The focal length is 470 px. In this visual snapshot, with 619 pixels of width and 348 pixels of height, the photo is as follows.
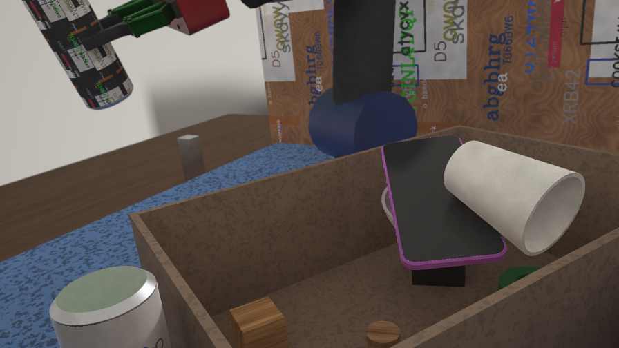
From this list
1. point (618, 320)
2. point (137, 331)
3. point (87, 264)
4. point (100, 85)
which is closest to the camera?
point (137, 331)

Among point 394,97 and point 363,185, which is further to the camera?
point 394,97

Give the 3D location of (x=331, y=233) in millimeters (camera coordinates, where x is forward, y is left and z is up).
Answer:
(492, -23, -62)

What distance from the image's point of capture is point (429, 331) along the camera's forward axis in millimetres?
212

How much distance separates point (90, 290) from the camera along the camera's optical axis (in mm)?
248

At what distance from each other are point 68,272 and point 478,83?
660 millimetres

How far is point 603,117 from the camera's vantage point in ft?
2.282

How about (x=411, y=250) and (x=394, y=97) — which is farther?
(x=394, y=97)

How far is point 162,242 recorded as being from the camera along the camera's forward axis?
0.400 m

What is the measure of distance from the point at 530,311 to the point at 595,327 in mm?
75

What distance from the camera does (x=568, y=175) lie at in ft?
1.015

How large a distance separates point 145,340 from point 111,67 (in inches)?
12.89

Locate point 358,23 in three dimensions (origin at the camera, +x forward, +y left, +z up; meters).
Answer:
(0.602, -0.063, 0.192)

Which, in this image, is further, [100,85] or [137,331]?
[100,85]

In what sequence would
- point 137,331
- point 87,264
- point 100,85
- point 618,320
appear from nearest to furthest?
point 137,331 < point 618,320 < point 100,85 < point 87,264

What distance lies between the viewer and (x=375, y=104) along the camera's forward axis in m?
0.607

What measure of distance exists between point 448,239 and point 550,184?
3.28 inches

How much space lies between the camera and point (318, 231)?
483mm

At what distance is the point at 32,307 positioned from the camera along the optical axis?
492 millimetres

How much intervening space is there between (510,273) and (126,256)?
0.438 m

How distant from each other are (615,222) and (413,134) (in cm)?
28.2

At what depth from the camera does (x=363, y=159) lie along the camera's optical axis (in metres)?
0.491

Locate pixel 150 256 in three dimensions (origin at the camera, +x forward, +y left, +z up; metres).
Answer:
(0.333, 0.111, -0.058)
